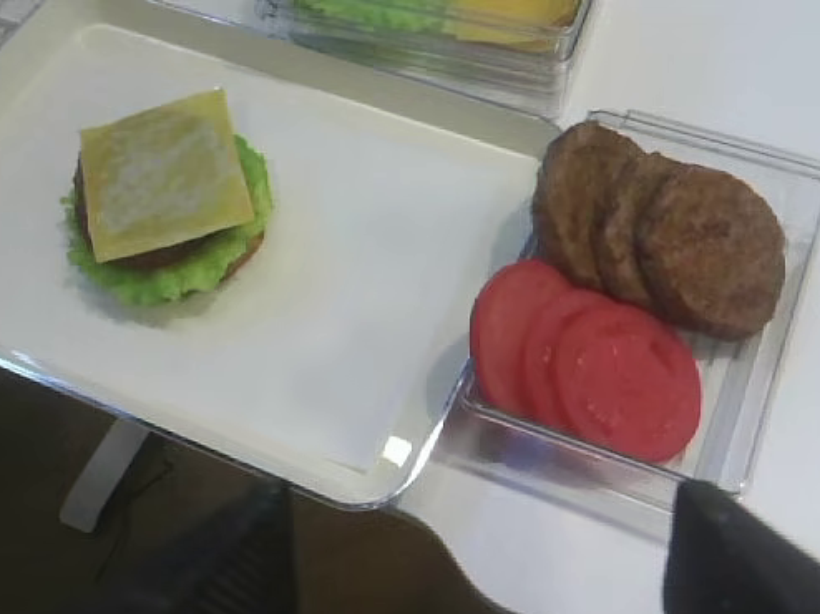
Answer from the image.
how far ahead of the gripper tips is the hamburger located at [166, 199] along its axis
About 32.6 cm.

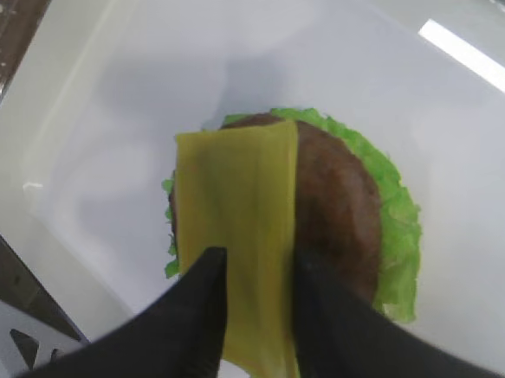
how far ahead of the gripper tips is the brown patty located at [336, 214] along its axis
About 3.3 cm.

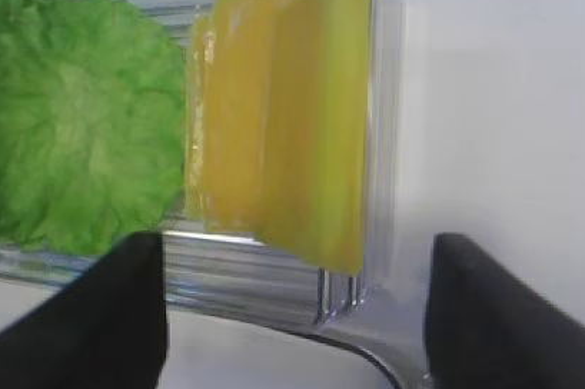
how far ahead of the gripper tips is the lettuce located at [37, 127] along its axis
About 20.1 cm.

